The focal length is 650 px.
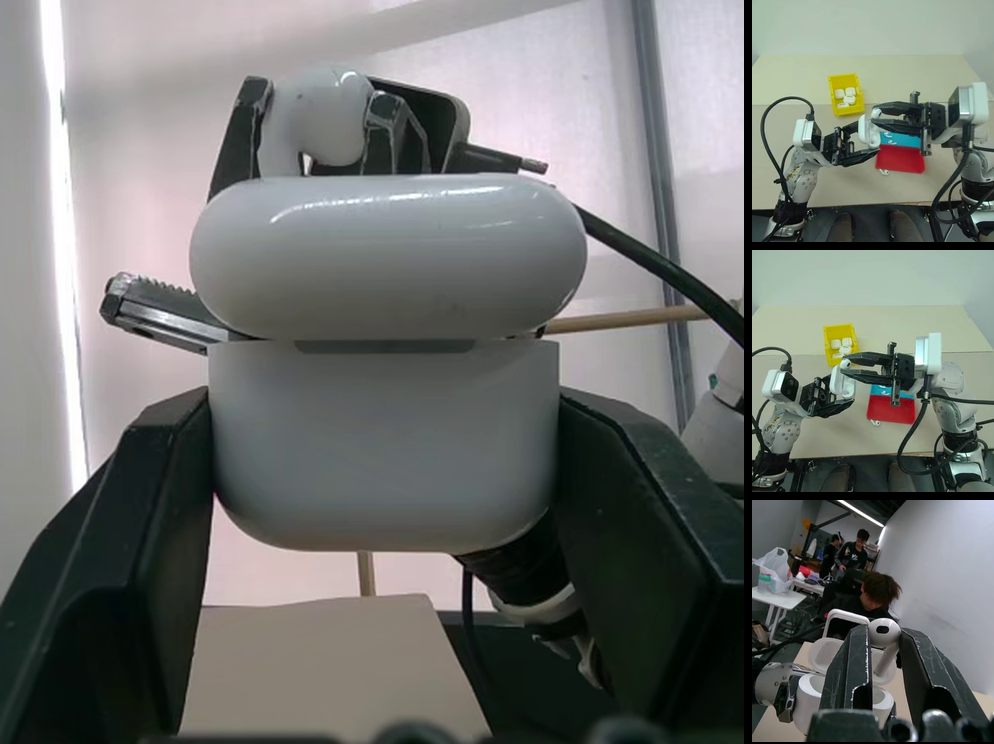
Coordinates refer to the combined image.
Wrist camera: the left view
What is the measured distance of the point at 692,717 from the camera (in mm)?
70

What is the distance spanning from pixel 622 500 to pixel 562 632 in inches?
10.07

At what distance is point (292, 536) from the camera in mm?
90

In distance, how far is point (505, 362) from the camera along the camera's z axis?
0.087m

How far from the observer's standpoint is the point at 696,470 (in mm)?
72

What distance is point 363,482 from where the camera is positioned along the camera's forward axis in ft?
0.288

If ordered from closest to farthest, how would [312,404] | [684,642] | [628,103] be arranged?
[684,642] < [312,404] < [628,103]

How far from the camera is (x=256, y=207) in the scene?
0.248 feet

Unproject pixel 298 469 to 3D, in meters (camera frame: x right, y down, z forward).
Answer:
(-0.010, 0.013, 0.088)

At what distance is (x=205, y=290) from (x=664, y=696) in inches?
2.69

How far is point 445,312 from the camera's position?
0.259 feet

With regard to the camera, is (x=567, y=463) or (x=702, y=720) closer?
(x=702, y=720)

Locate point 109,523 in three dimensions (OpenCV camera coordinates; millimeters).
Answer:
(-26, 15, 62)

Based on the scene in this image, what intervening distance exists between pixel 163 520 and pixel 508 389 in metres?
0.047

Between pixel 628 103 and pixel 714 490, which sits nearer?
pixel 714 490

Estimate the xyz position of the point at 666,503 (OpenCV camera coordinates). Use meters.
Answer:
(0.030, 0.013, 0.068)

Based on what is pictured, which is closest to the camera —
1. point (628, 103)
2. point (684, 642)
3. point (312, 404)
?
point (684, 642)

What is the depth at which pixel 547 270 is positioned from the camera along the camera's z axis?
0.254ft

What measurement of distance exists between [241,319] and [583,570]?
0.177 ft

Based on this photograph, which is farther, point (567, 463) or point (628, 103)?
point (628, 103)

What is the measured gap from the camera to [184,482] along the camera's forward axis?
76mm

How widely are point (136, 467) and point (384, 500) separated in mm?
34

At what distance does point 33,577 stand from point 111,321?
0.090 meters
